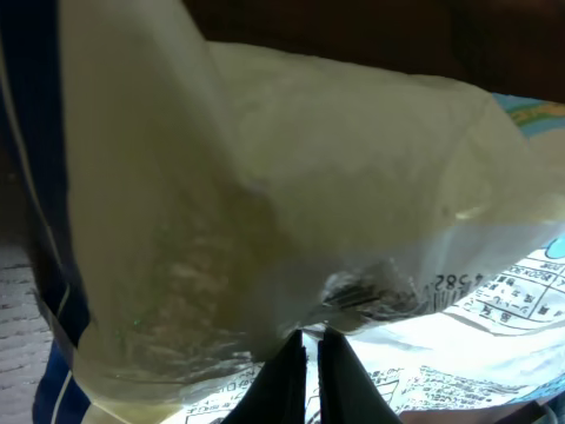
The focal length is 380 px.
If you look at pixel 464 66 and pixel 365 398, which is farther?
pixel 464 66

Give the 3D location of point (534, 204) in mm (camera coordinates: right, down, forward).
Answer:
(55, -2, 80)

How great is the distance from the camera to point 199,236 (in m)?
0.07

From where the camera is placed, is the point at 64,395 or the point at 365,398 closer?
the point at 365,398

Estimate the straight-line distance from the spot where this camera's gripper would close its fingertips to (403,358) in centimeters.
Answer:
3.1

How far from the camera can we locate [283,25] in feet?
0.21

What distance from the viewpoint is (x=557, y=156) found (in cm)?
8.4

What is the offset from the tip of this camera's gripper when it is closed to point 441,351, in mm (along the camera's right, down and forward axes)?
(41, 7, 13)

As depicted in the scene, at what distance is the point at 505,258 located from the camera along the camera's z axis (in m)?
0.08

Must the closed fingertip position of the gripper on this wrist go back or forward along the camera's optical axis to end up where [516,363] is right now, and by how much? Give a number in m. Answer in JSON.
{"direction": "forward", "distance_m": 0.028}

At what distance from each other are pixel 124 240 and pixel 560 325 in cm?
12.8

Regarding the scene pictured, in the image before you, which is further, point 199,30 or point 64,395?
point 64,395

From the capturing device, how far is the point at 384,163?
0.07 meters

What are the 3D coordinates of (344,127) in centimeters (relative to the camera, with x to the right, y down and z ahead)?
(1.2, -1.6, 7.0)

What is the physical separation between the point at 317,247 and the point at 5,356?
0.06 metres

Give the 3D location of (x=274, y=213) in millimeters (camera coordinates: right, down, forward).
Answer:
(-1, 0, 68)

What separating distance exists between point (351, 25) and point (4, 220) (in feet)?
0.22

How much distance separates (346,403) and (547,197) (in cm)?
6.2

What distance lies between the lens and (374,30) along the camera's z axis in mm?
71

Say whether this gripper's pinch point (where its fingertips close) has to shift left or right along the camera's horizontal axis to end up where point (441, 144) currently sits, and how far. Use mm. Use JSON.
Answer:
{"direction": "right", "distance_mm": 27}

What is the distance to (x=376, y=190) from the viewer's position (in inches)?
2.83

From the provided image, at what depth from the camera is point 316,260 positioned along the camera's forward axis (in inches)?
2.91

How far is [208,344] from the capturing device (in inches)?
3.11

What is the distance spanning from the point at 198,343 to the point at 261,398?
0.02 meters
